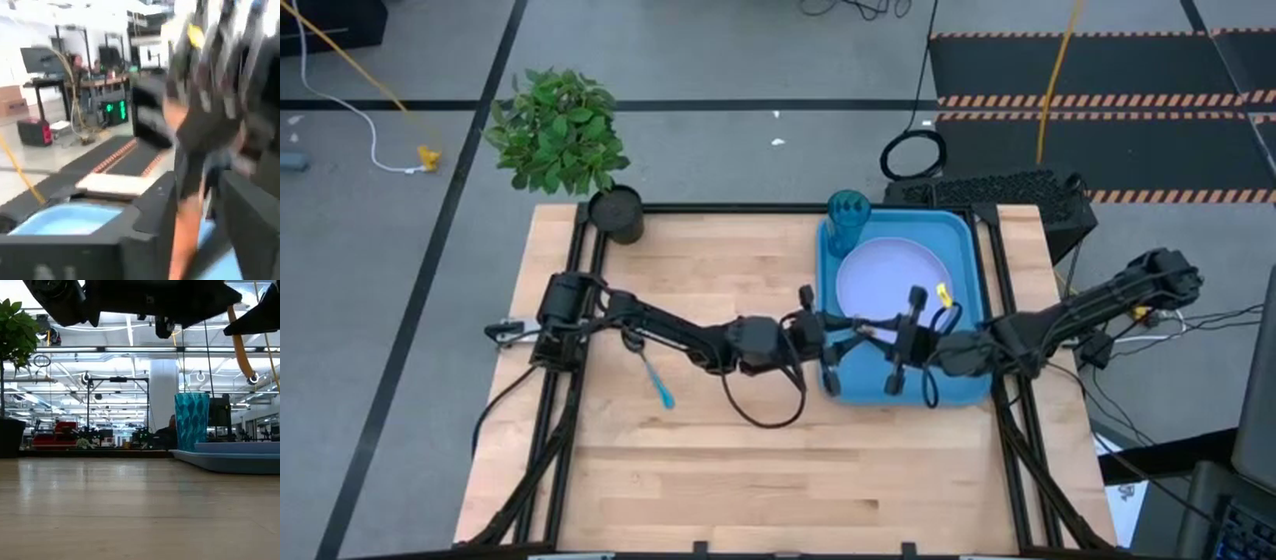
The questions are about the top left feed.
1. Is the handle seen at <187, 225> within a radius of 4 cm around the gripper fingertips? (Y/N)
Y.
